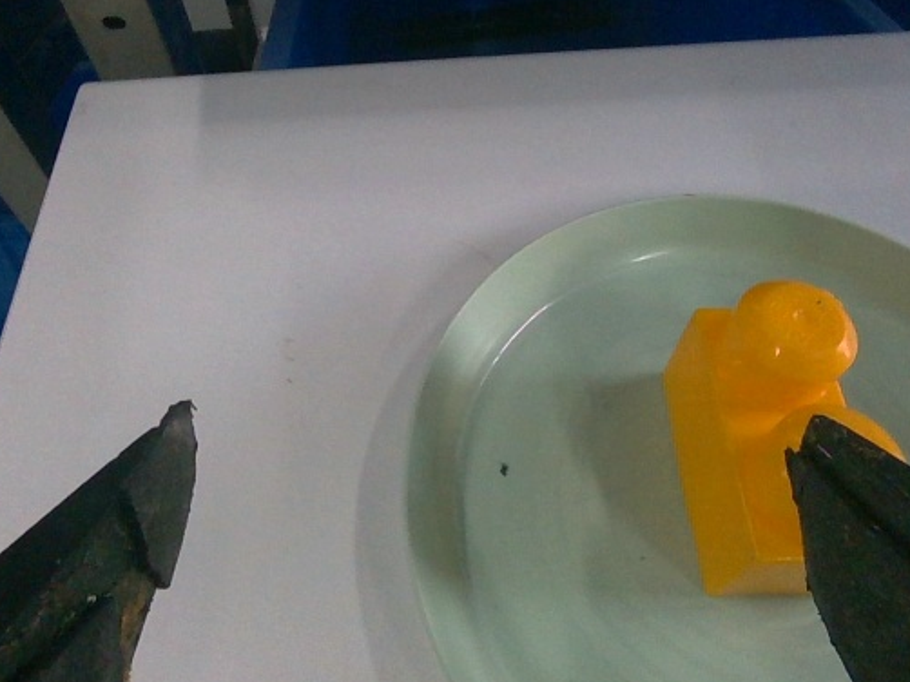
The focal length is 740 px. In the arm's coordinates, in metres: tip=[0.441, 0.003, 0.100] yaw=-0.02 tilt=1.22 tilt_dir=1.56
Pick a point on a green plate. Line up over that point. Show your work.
Green plate: at (562, 599)
Going straight down, the gripper lands at: (489, 639)
Offset right in the picture ≈ 0.019 m
Offset up in the picture ≈ 0.008 m
Picture right, in the arm's axes = (cos(yaw), sin(yaw)) = (cos(-0.02), sin(-0.02)) = (1.000, -0.020)
Picture up, in the arm's axes = (-sin(yaw), cos(yaw)) = (0.020, 1.000)
Move = offset right × picture right + offset up × picture up = 0.019 × (1.000, -0.020) + 0.008 × (0.020, 1.000) = (0.019, 0.008) m
Goal = tip + move = (0.441, 0.003) + (0.019, 0.008) = (0.460, 0.011) m
Distance to move = √(0.019² + 0.008²) = 0.021 m
Lined up before moving (within 0.02 m)? 0.021 ≥ 0.02, so no
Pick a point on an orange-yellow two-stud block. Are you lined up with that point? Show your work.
Orange-yellow two-stud block: at (753, 369)
Going straight down, the gripper lands at: (489, 639)
Offset right in the picture ≈ 0.061 m
Offset up in the picture ≈ 0.041 m
Picture right, in the arm's axes = (cos(yaw), sin(yaw)) = (cos(-0.02), sin(-0.02)) = (1.000, -0.020)
Picture up, in the arm's axes = (-sin(yaw), cos(yaw)) = (0.020, 1.000)
Move = offset right × picture right + offset up × picture up = 0.061 × (1.000, -0.020) + 0.041 × (0.020, 1.000) = (0.062, 0.040) m
Goal = tip + move = (0.441, 0.003) + (0.062, 0.040) = (0.503, 0.043) m
Distance to move = √(0.062² + 0.040²) = 0.074 m
Lined up (within 0.02 m)? 0.074 ≥ 0.02, so no
